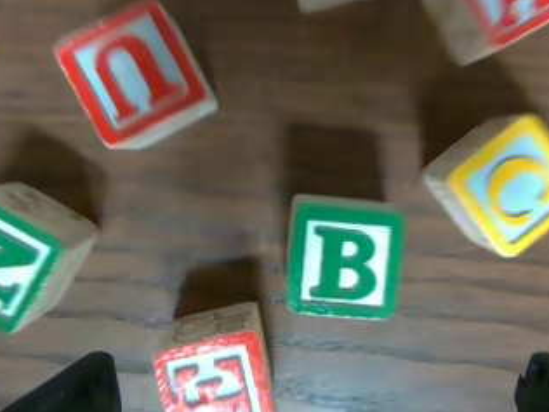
**Question:** Is the small green-lettered wooden cube at (348, 230) sitting left or right of the red-lettered cube at (212, 358) in the photo?
[A] right
[B] left
**Answer:** A

**Question:** From what you can see, is the small green-lettered wooden cube at (348, 230) too wide to fit between fingers opened to 4.2 cm?
[A] Yes
[B] No
**Answer:** B

**Question:** Tell me whether the small green-lettered wooden cube at (348, 230) needs to go down or up in the image to reach the red-lettered cube at (212, 358).
[A] up
[B] down
**Answer:** B

